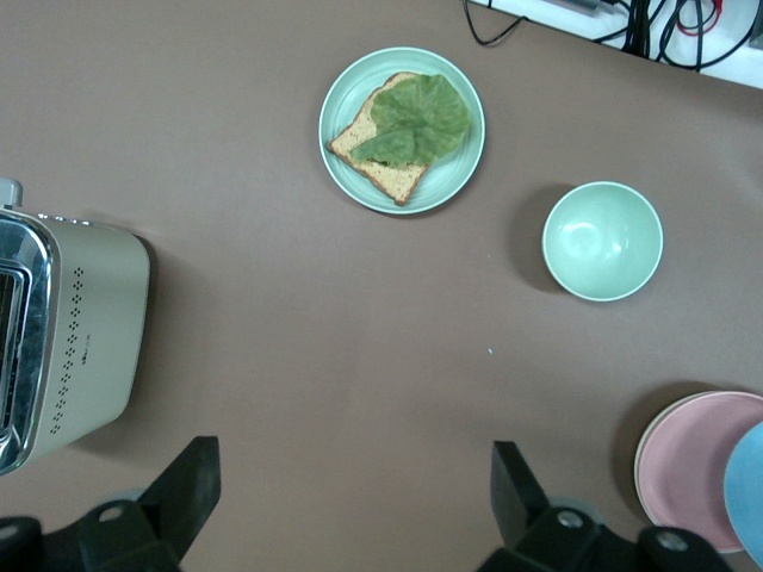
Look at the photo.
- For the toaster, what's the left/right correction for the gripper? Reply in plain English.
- For the toaster: 29.8 centimeters left.
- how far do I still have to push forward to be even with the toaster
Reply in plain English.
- 28.6 centimeters from the fingertips.
